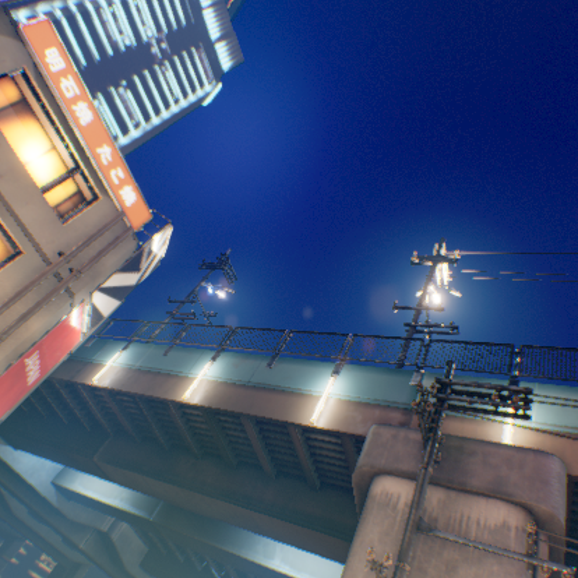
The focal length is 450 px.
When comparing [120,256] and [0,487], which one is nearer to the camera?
[120,256]

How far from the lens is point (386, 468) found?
399 inches

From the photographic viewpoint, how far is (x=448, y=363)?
9.98 metres

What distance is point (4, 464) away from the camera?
24.8 m

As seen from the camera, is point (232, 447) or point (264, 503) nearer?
point (264, 503)

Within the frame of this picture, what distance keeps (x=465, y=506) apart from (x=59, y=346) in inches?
479

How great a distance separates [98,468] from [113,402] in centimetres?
446

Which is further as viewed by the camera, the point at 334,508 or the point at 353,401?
the point at 334,508

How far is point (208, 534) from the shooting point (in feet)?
67.2

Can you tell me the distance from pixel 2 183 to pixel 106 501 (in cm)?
1954

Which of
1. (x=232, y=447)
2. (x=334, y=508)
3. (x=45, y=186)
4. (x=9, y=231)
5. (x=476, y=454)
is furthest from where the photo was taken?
(x=232, y=447)

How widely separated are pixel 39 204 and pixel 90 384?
881cm

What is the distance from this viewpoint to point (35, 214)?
11.8m

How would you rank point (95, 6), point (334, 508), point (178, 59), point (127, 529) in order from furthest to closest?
1. point (178, 59)
2. point (95, 6)
3. point (127, 529)
4. point (334, 508)

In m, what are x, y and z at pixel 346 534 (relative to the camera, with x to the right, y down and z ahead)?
(1.77, 7.60, 13.35)

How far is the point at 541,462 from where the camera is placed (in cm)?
927

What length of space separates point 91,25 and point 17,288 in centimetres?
4445

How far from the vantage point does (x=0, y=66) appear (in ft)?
36.5

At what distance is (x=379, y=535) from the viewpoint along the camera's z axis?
9016 millimetres

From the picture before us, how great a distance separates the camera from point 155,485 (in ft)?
58.7

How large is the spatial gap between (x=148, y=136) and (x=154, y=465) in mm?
42982

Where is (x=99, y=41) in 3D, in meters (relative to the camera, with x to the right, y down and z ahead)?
(-19.14, -24.71, 46.11)

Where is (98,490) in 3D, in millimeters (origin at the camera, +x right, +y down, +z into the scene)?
(-10994, 11683, 24628)
